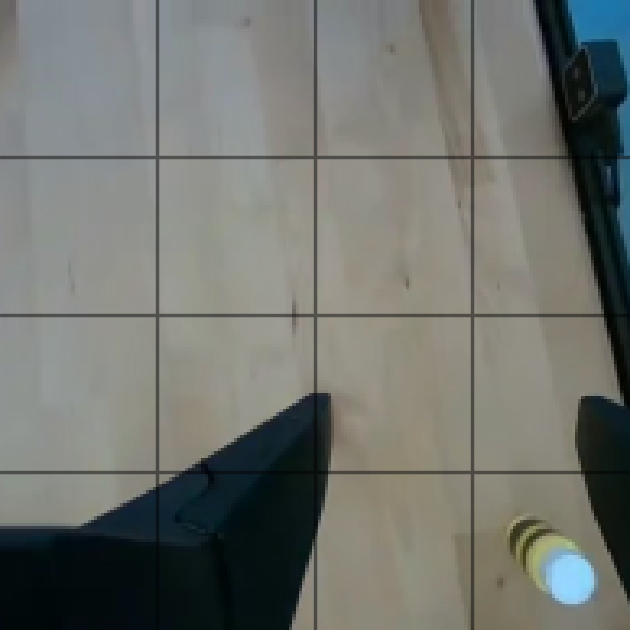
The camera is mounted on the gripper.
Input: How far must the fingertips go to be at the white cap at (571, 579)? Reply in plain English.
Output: The Euclidean distance from the gripper fingertips to the white cap at (571, 579) is 252mm.
